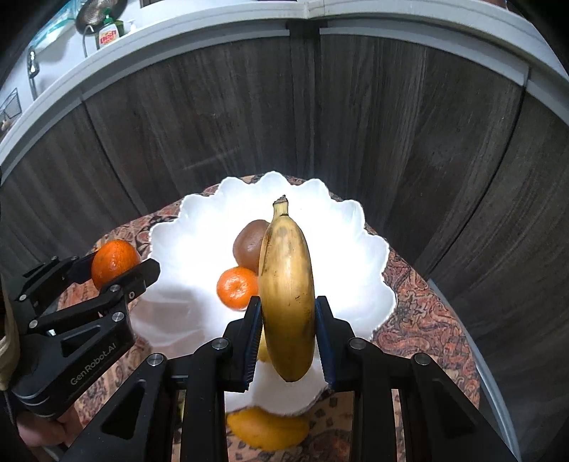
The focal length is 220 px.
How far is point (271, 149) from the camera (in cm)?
46.3
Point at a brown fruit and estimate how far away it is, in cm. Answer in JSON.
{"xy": [248, 242], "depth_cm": 24.3}
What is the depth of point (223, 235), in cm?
29.4
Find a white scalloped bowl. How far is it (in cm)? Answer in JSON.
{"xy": [180, 313], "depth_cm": 23.0}
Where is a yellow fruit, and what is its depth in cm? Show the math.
Position in the image: (285, 281)
Opposite edges: (258, 291), (313, 286)
Apparent span = sqrt((313 - 258)^2 + (291 - 286)^2) = 55 px
Physical span ≈ 2.8 cm
Depth = focal length * physical span / apparent span = 220 * 2.8 / 55 = 11.2 cm
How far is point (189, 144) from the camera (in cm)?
37.1
